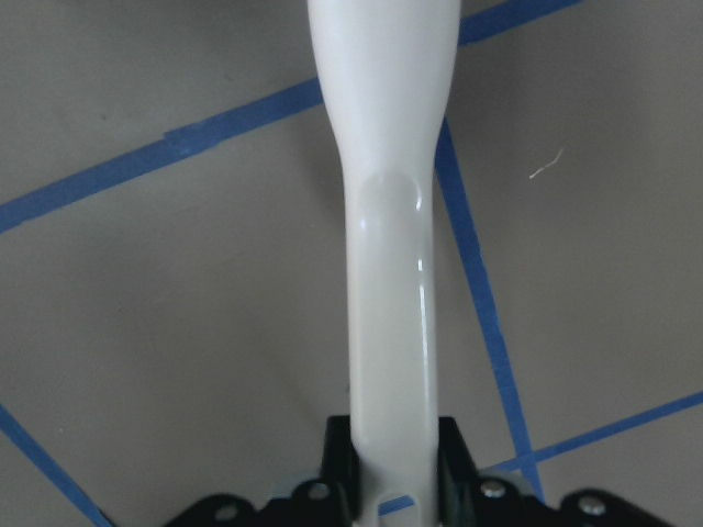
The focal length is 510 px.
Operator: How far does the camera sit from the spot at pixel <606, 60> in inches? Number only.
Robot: 8.1
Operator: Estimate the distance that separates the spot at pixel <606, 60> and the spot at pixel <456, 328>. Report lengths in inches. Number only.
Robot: 5.3
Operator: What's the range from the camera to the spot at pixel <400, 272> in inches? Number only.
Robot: 5.2
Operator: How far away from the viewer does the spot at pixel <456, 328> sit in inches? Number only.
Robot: 10.1
